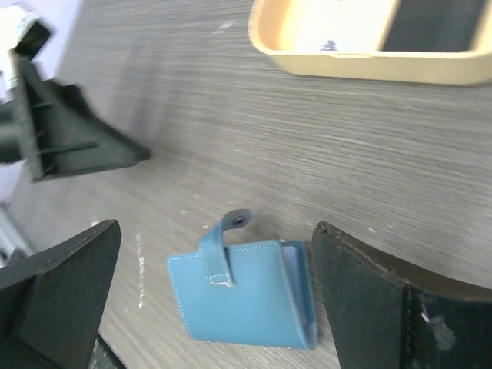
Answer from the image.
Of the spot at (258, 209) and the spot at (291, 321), the spot at (258, 209) is lower.
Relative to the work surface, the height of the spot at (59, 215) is 0 mm.
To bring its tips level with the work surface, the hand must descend 120 mm.
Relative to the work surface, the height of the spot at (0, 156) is 137 mm.
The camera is 234 mm above the work surface.
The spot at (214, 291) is 35 mm above the work surface.
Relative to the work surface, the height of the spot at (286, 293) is 30 mm.
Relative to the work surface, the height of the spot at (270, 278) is 34 mm.
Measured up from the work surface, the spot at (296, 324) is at 24 mm.
